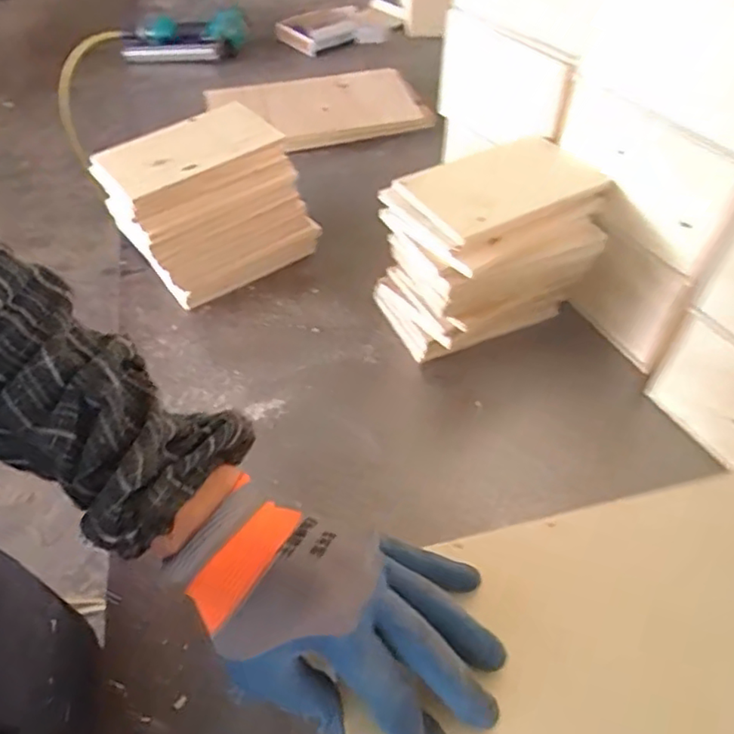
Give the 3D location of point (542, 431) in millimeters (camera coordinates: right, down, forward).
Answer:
(180, 66, 621)

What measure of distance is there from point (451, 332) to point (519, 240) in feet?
0.373

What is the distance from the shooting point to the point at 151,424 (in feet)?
1.100

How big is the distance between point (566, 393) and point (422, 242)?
23.3 centimetres

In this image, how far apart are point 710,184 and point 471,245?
0.203 metres

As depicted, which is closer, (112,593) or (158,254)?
(112,593)

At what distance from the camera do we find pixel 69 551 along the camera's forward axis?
1.396m

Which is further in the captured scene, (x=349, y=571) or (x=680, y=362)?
(x=680, y=362)

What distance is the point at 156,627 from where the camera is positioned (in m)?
0.504

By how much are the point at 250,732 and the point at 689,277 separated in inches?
21.23

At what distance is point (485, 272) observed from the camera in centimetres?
58.2

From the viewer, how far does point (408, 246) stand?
608 millimetres

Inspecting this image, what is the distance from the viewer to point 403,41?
125.8 cm

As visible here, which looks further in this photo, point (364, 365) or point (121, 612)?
point (364, 365)

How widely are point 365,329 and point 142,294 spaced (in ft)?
0.958

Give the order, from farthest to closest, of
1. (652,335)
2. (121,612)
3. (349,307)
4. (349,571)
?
(349,307) → (652,335) → (121,612) → (349,571)

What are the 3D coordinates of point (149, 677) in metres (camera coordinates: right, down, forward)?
(-0.170, 0.243, 0.474)

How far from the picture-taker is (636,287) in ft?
2.095

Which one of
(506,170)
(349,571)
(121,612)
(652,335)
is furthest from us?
(652,335)

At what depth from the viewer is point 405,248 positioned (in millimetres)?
622

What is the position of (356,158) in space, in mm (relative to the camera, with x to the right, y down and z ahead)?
(-18, -342, 994)

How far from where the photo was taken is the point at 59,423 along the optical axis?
1.058 feet

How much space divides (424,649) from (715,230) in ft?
1.418
